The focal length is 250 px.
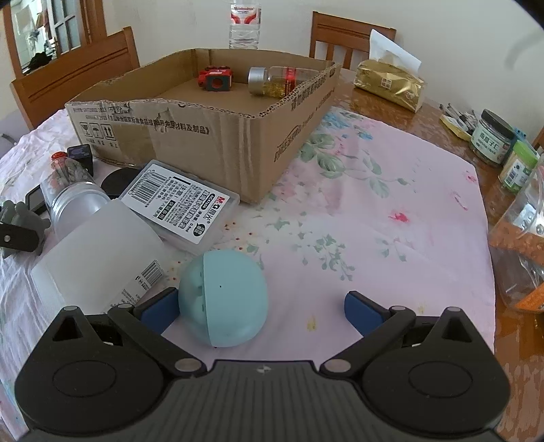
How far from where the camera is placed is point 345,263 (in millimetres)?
167

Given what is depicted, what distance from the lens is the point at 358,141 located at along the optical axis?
0.878ft

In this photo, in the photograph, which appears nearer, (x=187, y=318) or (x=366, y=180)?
(x=187, y=318)

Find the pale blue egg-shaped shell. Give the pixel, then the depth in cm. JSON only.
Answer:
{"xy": [223, 298], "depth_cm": 11.3}

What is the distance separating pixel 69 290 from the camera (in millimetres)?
99

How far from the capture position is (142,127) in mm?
175

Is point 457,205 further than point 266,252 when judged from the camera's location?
Yes

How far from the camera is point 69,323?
68mm

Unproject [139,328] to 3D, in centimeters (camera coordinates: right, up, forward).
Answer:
(-4.0, -3.1, 7.1)

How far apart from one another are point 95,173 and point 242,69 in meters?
0.27

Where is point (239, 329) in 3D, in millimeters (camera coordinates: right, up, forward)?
(-11, -44, 110)

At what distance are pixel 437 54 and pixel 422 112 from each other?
82.7cm

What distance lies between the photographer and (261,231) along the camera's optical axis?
0.18 metres

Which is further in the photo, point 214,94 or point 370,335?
point 214,94

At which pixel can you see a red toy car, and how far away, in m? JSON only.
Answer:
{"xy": [216, 79], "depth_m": 0.311}

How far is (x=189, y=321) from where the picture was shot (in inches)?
4.46

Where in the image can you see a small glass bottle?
[275, 81]

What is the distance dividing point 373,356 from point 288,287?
0.320 feet

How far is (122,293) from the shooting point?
0.385 feet

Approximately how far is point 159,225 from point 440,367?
0.17 meters
